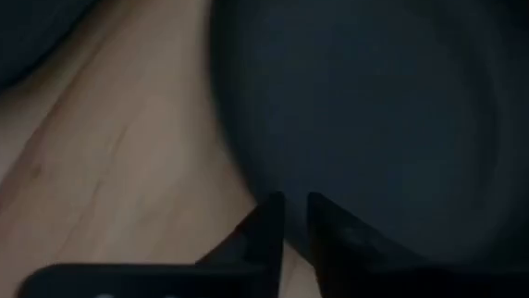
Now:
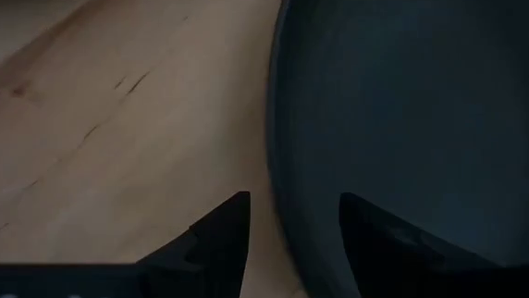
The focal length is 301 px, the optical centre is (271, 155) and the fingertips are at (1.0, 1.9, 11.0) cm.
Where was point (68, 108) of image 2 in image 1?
[75, 174]
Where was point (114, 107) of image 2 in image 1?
[108, 162]
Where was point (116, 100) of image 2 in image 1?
[107, 157]
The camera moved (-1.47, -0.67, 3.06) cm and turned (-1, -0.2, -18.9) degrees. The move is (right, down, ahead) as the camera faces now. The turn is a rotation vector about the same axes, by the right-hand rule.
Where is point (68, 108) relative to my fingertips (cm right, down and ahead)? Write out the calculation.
Same point in image 1: (75, 174)
Lens distortion: small
Corrected for the turn = (75, 174) rotated by (1, 0.2, 18.9) degrees = (82, 105)
Disparity in x = 82 − 68 = 14 px
Pixels from centre = 82 − 271 = -189 px
Depth = (focal length × move right − pixels from centre × move ahead) / disparity = (301 × (-1.47) − (-189) × 3.06) / 14 = (-442.47 − (-578.34)) / 14 = 135.87 / 14 = 9.7 cm
Right of the camera = (x − centre x) × depth / focal length = (68 − 271) × 9.7 / 301 = -6.5 cm
Down from the camera = (y − centre y) × depth / focal length = (108 − 155) × 9.7 / 301 = -1.5 cm
Offset = (right, down, depth) − fingertips = (-6.5, -1.5, 9.7) − (1.0, 1.9, 11.0) = (-7.5, -3.4, -1.3) cm
Would the fingertips close on that exact spot? no
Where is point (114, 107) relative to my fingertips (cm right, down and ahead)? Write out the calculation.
Same point in image 1: (108, 162)
Lens distortion: small
Corrected for the turn = (108, 162) rotated by (1, 0.2, 18.9) degrees = (116, 104)
Disparity in y = 104 − 107 = -3 px, too small to triangulate
Depth by eye ≈ 11.0 cm
Right of the camera = (x − centre x) × depth / focal length = (114 − 271) × 11.0 / 301 = -5.7 cm
Down from the camera = (y − centre y) × depth / focal length = (107 − 155) × 11.0 / 301 = -1.8 cm
Offset = (right, down, depth) − fingertips = (-5.7, -1.8, 11.0) − (1.0, 1.9, 11.0) = (-6.7, -3.7, 0.0) cm
Would the fingertips close on that exact spot? no
